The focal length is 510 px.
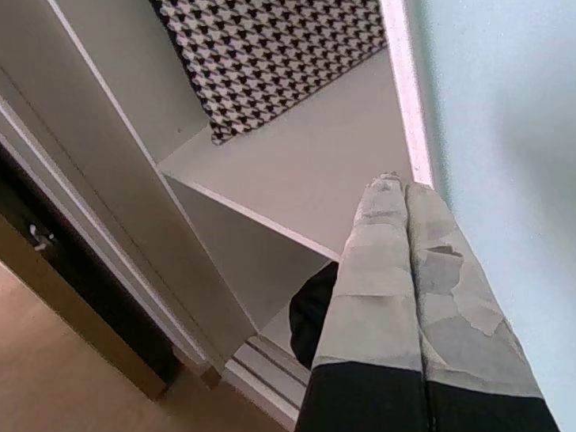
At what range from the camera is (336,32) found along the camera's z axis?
752 millimetres

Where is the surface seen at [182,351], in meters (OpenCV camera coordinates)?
(-0.217, 0.285, 1.101)

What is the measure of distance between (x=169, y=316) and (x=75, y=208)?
27.3 centimetres

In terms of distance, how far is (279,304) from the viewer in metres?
1.097

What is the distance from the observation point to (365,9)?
0.764 m

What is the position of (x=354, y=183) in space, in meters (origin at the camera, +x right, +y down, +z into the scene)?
(0.083, -0.039, 0.629)

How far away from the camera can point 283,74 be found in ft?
2.440

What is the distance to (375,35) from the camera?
0.792 metres

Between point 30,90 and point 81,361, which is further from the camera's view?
point 81,361

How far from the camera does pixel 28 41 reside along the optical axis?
2.161 ft

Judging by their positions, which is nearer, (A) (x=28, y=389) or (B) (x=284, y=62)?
(B) (x=284, y=62)

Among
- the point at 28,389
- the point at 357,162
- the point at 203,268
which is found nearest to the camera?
the point at 357,162

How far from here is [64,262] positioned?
0.946m

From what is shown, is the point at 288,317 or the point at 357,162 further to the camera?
the point at 288,317

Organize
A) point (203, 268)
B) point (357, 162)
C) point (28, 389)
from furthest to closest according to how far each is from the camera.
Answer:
point (28, 389), point (203, 268), point (357, 162)

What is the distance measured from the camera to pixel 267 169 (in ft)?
2.312

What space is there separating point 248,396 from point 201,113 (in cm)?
58.5

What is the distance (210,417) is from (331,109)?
68.9 cm

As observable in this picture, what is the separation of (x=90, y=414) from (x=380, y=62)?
0.969 metres

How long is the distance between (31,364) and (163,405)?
430 millimetres

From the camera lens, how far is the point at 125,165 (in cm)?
79.6

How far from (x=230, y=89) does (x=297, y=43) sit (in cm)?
11.3

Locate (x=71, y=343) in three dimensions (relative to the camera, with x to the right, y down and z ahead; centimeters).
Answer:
(-53.6, 32.1, 134.8)
